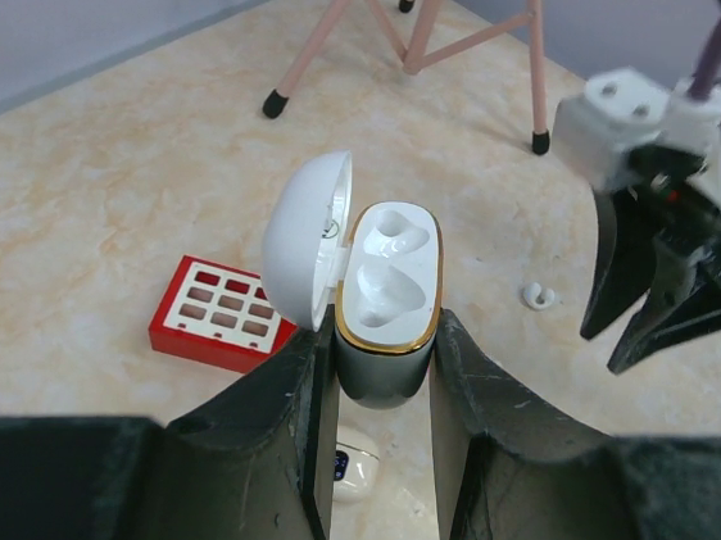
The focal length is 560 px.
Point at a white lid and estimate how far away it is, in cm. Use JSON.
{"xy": [303, 254], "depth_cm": 10.8}
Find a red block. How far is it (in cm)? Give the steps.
Pixel: (216, 325)
Edges: (213, 364), (238, 269)
Size in the image = sqrt((238 - 213)**2 + (364 - 269)**2) = 98 px
True size ~ 6.9 cm
Depth = focal length * true size / size in the image = 560 * 6.9 / 98 = 39.4 cm
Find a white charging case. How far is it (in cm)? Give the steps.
Pixel: (375, 267)
Edges: (272, 217), (432, 336)
Size in the image = sqrt((432 - 272)**2 + (336 - 217)**2) = 199 px
True size ~ 4.1 cm
Depth = focal length * true size / size in the image = 560 * 4.1 / 199 = 11.5 cm
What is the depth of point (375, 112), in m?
0.600
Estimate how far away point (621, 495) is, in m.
0.037
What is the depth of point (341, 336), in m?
0.115
